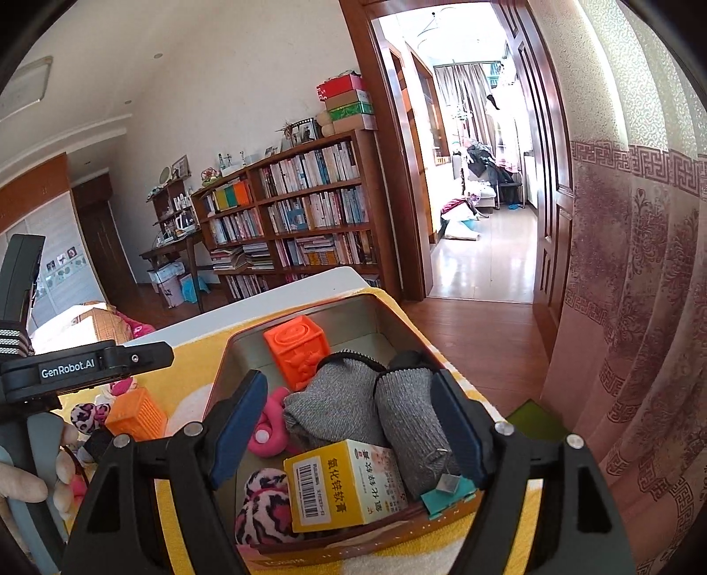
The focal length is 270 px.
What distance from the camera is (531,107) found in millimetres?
795

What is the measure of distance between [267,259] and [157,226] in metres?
2.228

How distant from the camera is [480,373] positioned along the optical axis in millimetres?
1072

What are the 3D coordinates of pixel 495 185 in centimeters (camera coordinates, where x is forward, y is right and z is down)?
(349.1, 229.7, -181.0)

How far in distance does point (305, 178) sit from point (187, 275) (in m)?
2.122

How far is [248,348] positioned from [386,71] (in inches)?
61.89

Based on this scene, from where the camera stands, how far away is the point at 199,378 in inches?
12.89

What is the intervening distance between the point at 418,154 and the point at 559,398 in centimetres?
217.7

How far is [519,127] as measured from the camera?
9.552 ft

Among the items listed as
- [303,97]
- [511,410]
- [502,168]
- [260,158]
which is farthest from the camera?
[502,168]

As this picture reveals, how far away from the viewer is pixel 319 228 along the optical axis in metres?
1.594

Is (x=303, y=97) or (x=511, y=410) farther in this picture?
(x=303, y=97)

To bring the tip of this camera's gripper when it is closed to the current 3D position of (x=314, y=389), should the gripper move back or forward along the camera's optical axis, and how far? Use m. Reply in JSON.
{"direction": "forward", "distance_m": 0.069}

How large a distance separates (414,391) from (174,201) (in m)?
2.932

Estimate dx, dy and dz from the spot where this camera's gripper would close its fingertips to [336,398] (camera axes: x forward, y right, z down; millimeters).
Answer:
(61, -9, 34)

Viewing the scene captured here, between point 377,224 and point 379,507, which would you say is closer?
point 379,507

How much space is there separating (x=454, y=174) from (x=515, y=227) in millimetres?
1369

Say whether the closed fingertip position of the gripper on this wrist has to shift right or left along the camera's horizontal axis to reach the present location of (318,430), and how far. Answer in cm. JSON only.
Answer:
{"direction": "left", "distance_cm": 2.1}

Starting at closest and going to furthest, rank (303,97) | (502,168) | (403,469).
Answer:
(403,469) → (303,97) → (502,168)

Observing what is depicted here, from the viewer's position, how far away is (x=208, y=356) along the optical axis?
377 millimetres

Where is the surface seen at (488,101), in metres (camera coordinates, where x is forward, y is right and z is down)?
(2.133, 1.602, -2.278)

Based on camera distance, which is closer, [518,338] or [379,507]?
[379,507]

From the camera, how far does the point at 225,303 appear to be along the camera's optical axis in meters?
2.401

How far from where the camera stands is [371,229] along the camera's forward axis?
1.434 metres

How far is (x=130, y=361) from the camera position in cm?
12.7

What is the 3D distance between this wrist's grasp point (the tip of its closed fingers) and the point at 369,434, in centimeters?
6.4

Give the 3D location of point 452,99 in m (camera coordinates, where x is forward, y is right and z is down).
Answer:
(3.484, 1.822, -3.510)
